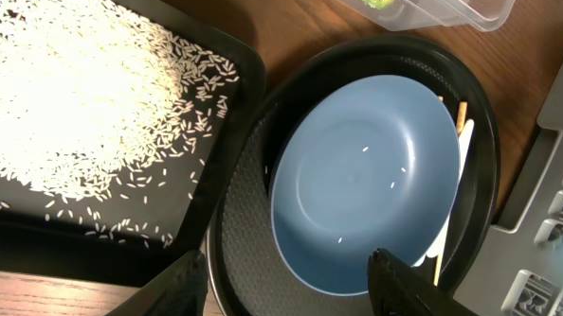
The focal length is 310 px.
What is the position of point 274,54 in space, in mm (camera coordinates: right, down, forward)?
(-6, -87, 257)

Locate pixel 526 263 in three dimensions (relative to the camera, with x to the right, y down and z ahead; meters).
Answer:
(0.304, 0.131, 0.371)

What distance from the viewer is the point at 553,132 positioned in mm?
391

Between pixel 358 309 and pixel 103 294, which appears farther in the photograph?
pixel 358 309

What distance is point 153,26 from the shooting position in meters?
0.22

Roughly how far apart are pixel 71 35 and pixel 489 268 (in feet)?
1.69

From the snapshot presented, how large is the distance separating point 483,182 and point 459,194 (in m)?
0.04

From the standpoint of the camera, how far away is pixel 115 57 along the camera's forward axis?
21.3 cm

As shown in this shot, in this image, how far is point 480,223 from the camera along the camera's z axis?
1.292 ft

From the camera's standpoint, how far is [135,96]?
0.733 feet

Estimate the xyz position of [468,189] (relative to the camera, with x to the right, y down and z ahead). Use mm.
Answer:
(239, 41, 386)

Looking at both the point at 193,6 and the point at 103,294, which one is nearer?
the point at 193,6

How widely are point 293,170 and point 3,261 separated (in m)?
0.21

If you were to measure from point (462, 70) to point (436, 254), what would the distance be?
224 millimetres

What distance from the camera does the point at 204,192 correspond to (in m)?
0.25

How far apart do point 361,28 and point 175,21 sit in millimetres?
164

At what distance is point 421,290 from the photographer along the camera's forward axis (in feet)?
0.22

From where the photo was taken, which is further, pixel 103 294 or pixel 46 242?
pixel 103 294

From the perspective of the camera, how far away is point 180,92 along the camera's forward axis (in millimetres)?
234

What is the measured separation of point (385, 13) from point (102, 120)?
9.48 inches

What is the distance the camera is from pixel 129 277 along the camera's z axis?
0.756ft

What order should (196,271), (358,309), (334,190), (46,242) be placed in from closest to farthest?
(196,271)
(46,242)
(334,190)
(358,309)

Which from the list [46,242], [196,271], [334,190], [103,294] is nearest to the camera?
[196,271]
